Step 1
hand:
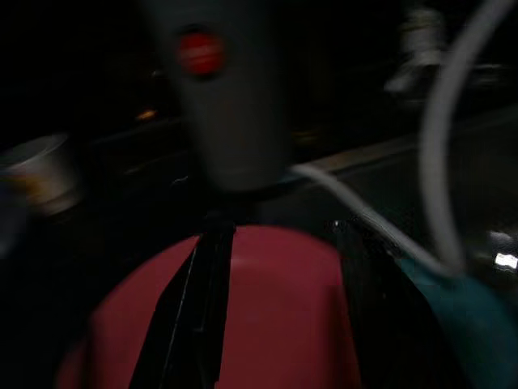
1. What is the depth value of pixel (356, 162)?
17.1 inches, roughly.
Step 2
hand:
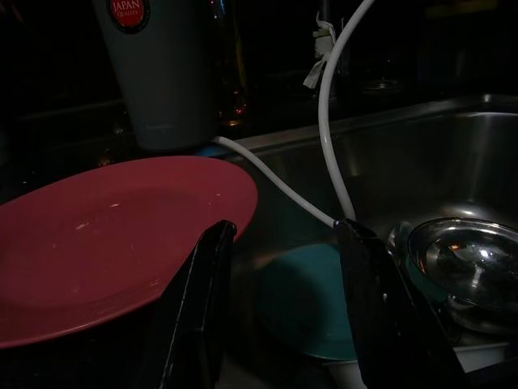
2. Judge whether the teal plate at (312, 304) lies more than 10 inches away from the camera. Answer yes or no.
yes
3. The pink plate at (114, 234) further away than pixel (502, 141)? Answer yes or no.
no
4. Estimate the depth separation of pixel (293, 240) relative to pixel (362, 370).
About 17.4 inches.
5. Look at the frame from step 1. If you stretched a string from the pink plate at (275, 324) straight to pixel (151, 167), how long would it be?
That's roughly 12.7 inches.
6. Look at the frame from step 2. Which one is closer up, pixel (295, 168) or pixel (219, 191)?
The closer one is pixel (219, 191).
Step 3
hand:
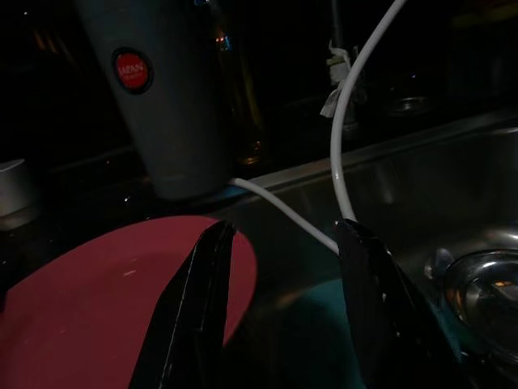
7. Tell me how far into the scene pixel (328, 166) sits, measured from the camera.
18.3 inches from the camera.
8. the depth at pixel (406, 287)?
I'd estimate 2.9 inches.
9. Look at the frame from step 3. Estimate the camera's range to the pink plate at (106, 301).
Close to 11.0 inches.
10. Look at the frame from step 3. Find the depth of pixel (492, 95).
That's 20.0 inches.
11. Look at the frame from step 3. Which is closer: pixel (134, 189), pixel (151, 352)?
pixel (151, 352)
